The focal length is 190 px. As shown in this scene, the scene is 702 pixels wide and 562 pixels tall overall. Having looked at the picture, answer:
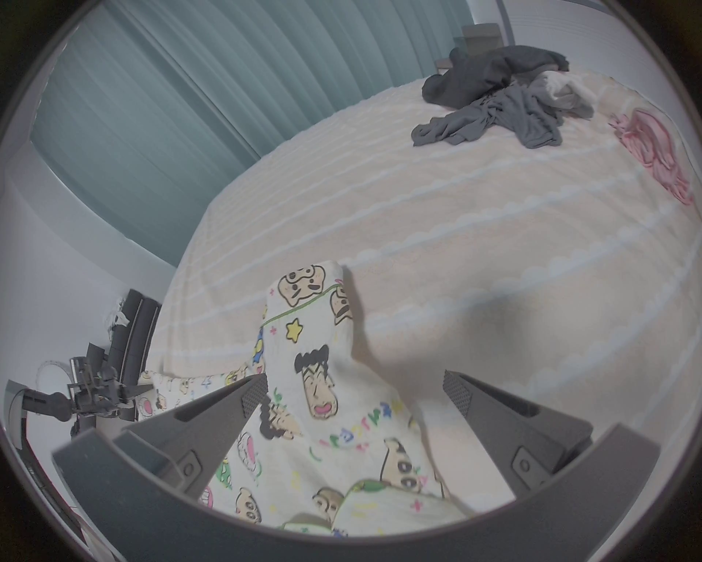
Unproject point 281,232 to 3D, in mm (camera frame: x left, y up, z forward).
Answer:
(123, 87, 323)

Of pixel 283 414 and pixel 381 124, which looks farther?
pixel 381 124

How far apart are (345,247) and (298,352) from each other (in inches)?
5.20

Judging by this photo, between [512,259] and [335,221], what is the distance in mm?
221

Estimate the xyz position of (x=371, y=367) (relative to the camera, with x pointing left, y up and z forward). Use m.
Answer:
(-0.017, -0.072, 0.149)

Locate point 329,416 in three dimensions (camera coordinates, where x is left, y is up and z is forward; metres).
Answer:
(0.017, -0.109, 0.133)

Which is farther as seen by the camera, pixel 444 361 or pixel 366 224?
pixel 366 224

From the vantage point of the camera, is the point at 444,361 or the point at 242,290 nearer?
the point at 444,361

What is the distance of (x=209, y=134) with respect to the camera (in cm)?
84.0

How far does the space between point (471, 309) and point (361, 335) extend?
0.10m

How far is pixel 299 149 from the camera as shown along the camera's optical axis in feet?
1.96

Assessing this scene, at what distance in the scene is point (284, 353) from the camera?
0.17m

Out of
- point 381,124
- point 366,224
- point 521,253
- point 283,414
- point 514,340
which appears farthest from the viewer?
point 381,124

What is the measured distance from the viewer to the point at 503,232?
0.486 feet

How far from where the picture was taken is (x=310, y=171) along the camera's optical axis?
1.369 feet

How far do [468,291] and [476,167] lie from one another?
0.18m

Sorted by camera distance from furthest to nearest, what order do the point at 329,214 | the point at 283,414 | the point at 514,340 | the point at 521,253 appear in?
the point at 329,214 > the point at 283,414 > the point at 521,253 > the point at 514,340

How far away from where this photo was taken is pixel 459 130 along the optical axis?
231 mm

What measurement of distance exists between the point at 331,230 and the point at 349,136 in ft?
1.22

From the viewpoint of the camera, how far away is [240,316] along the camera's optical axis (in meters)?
0.26

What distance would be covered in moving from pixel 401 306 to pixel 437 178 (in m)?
0.18

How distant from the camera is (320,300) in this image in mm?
175

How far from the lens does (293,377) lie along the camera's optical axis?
0.16 meters
